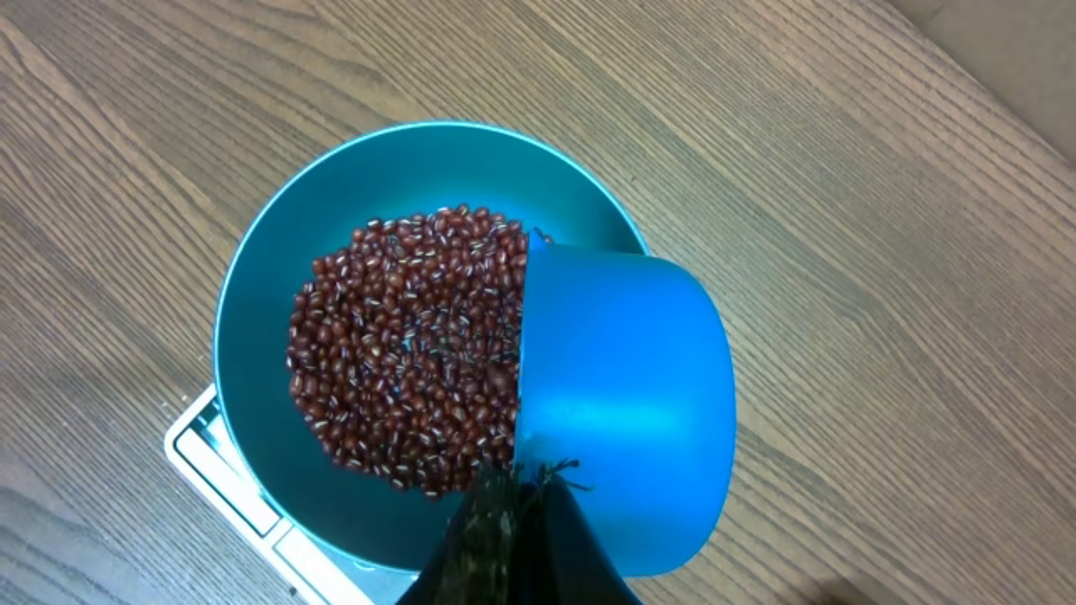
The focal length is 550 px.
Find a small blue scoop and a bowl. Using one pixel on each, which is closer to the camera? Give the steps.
Small blue scoop: at (626, 367), depth ~ 11.3 cm
Bowl: at (424, 167), depth ~ 23.1 cm
Compare the depths: 11.3 < 23.1
Closer: small blue scoop
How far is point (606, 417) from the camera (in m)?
0.11
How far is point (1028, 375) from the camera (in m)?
0.32
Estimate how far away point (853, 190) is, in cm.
32.4
